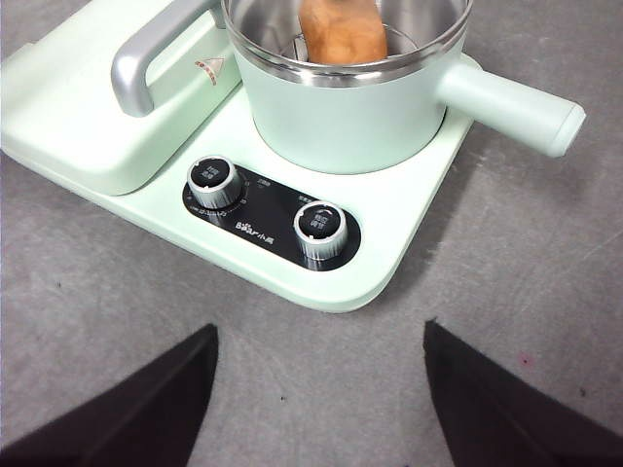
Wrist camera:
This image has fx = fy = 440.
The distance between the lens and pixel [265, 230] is 0.295 m.
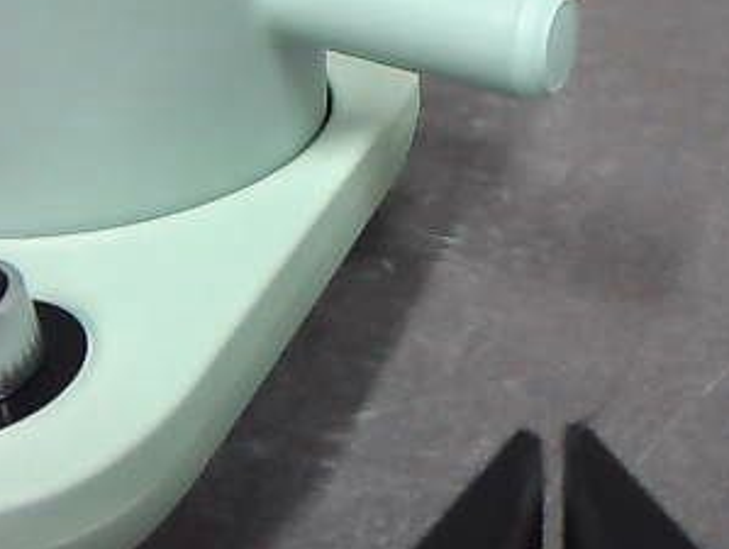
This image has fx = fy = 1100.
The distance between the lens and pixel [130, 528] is 0.253 m.
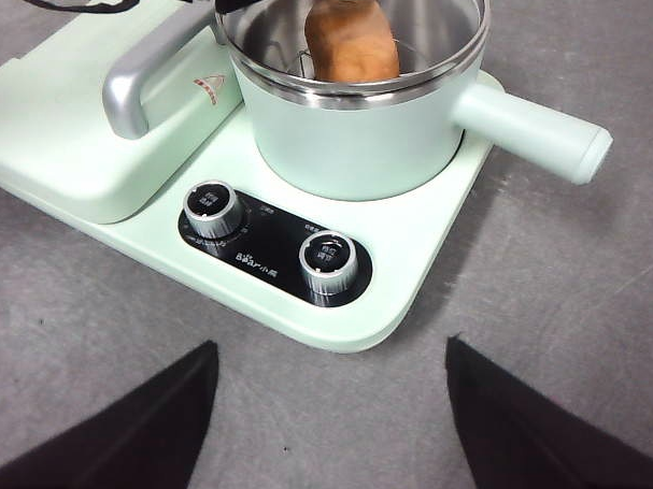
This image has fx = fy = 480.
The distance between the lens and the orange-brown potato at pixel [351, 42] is 0.285 m.
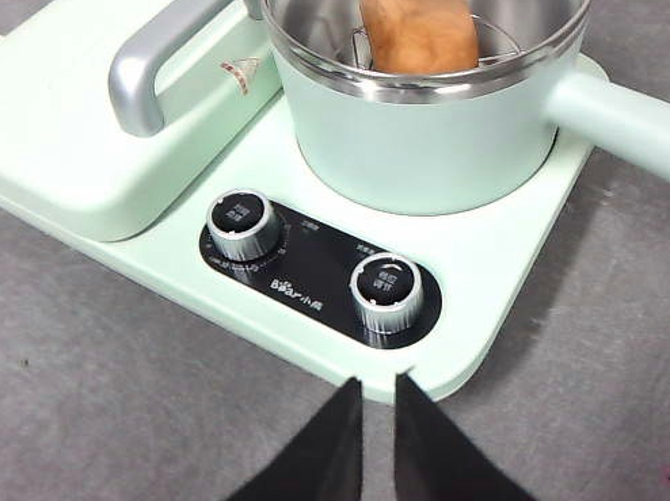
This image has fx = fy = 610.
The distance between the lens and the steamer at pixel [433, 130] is 0.270 m.
